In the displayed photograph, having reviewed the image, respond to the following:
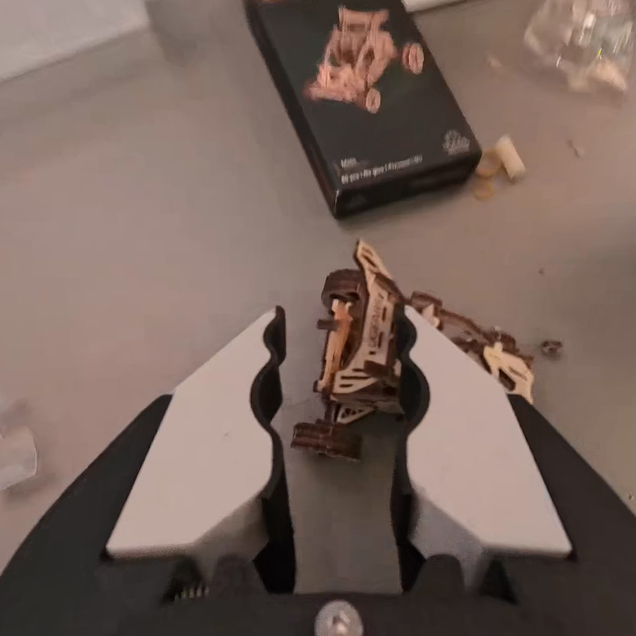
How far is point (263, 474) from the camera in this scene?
0.235 ft

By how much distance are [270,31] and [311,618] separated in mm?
303

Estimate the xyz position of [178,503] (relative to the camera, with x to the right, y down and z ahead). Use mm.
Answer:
(-24, 32, 67)

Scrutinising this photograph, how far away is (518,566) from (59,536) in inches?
2.82

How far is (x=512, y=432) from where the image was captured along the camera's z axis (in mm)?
78

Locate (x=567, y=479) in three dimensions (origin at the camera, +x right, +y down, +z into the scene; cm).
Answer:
(4.6, 3.0, 6.7)

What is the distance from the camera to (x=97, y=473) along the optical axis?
7.4cm

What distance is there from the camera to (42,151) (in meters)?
0.255

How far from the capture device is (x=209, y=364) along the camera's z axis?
0.104 m

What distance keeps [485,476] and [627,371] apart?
0.676 feet

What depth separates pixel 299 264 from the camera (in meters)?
0.233

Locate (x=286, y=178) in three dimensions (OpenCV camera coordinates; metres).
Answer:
(-0.018, -0.083, 0.254)

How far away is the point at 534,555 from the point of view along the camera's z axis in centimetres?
5.6

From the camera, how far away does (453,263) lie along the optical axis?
0.774 ft

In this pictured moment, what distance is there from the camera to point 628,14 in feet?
0.999
